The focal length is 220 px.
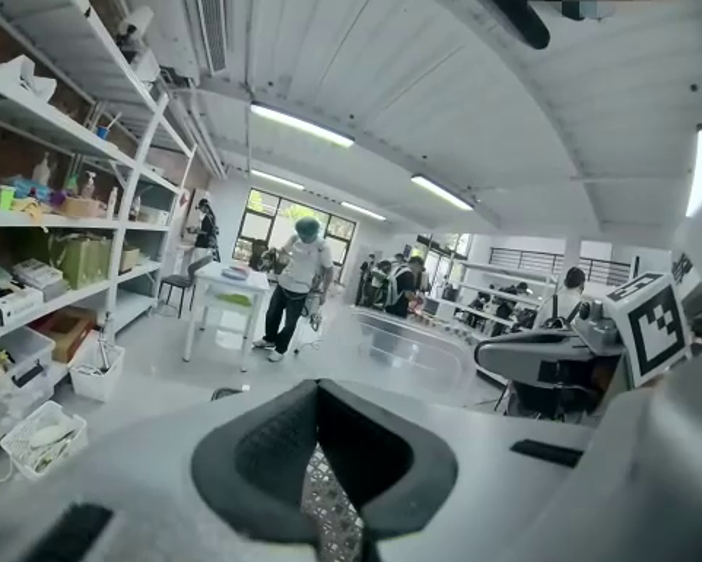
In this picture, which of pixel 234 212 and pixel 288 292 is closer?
pixel 288 292

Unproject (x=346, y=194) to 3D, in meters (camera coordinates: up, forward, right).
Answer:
(1.866, 4.619, -0.066)

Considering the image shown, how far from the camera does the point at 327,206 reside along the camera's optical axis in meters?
4.658

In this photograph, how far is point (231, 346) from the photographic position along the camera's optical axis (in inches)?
81.90

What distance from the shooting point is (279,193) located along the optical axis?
4451 mm

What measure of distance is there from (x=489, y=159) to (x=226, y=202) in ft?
16.252

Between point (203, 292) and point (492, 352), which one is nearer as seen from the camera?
point (492, 352)

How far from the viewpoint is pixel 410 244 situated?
507.9 cm

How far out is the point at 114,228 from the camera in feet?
3.193

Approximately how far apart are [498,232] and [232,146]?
5749 mm

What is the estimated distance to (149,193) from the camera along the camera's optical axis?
177.8 cm

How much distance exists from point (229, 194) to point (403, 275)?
161.83 inches

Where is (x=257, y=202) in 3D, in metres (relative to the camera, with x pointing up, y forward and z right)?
(1.745, 4.410, -2.021)

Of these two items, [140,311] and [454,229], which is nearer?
[140,311]

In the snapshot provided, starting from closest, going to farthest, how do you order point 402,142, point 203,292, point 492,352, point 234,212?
1. point 492,352
2. point 203,292
3. point 402,142
4. point 234,212

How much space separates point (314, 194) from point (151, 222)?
11.487 ft

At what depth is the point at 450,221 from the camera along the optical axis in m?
4.828

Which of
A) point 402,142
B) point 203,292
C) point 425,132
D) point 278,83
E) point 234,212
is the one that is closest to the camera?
point 203,292

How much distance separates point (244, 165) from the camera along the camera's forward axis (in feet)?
13.895

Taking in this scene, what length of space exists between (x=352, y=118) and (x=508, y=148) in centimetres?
192.1

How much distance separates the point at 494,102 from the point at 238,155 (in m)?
4.355

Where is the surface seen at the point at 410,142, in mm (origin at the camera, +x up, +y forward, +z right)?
(1836, 2669, 845)

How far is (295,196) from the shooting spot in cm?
450.1
